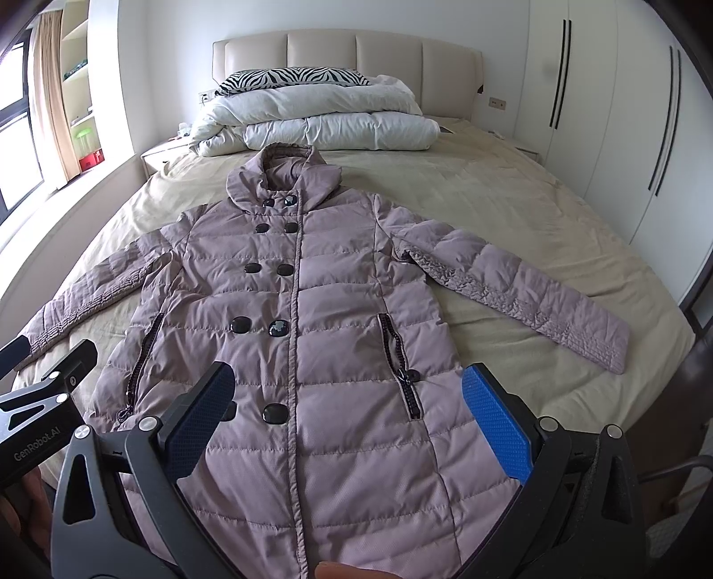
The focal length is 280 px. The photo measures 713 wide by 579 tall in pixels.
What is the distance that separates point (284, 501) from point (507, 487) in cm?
22.5

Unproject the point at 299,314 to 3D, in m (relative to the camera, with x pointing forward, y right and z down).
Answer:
(0.345, -0.062, 0.037)

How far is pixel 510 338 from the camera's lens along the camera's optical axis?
0.343 meters

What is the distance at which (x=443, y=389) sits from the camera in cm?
28.4

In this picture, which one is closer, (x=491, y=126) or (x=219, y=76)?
(x=219, y=76)

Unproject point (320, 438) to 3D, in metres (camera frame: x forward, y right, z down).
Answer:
(0.235, -0.027, 0.147)

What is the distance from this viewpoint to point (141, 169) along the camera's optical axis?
134.9 cm

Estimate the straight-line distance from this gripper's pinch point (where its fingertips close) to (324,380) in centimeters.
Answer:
16.3

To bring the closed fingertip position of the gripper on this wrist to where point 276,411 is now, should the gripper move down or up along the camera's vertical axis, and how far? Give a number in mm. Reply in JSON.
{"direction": "down", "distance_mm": 92}

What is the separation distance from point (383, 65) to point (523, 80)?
122.3 cm

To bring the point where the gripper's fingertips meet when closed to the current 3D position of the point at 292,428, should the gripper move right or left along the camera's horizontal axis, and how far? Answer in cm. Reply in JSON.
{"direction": "left", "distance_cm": 5.5}

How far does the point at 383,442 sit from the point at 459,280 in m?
0.286

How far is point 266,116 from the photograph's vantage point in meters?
0.834

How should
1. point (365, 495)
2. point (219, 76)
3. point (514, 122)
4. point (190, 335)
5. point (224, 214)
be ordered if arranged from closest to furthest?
point (365, 495)
point (190, 335)
point (224, 214)
point (219, 76)
point (514, 122)

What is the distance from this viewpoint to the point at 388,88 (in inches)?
32.20

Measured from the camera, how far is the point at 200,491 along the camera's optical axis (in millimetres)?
183

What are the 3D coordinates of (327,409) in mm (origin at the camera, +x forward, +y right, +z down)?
(254, -21, 124)

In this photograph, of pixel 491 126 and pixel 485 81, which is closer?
pixel 485 81

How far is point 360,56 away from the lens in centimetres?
126.4

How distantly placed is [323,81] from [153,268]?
0.864 metres

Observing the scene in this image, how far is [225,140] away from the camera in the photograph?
0.863m

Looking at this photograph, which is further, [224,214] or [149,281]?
[224,214]

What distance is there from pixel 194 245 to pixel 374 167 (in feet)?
1.876

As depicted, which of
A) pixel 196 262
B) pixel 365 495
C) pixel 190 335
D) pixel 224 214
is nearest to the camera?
pixel 365 495

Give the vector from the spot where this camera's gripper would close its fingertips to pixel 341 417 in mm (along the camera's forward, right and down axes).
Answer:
(121, -8, 95)

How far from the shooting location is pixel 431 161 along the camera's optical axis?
0.851 metres

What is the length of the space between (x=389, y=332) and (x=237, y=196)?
433mm
